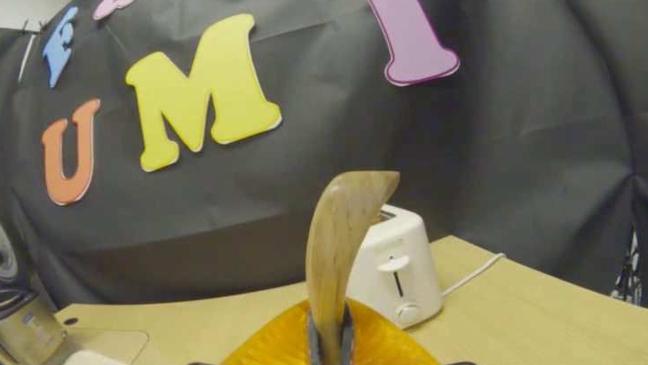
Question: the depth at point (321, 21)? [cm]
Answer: The camera is 52 centimeters from point (321, 21).

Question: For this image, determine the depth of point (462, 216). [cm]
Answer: Approximately 56 centimeters.

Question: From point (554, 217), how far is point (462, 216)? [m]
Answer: Roughly 0.22 meters in a straight line.

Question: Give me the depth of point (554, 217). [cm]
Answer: Somewhere near 48 centimeters.

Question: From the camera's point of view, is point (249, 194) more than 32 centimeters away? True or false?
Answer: True.

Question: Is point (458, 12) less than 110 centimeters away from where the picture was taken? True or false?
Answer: True.

